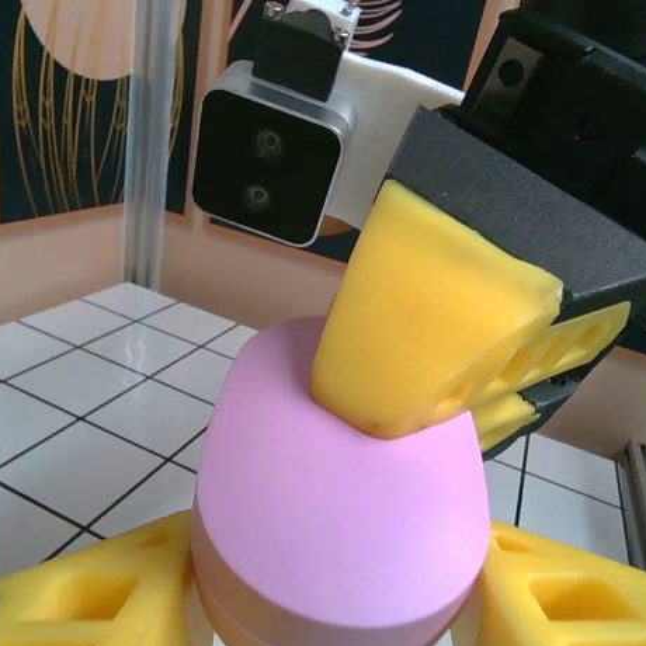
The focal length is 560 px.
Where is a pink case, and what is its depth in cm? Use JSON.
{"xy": [340, 539], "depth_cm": 6.8}
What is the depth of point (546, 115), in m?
0.118
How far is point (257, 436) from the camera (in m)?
0.079
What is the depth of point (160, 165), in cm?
79.4
